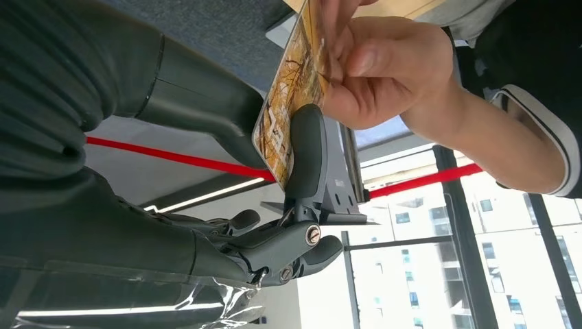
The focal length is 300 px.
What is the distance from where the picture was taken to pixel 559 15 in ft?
1.87

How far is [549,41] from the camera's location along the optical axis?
0.58m

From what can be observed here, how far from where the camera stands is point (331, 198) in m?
1.18

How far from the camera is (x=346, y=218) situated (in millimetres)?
1196

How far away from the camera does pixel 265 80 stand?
6.579 ft
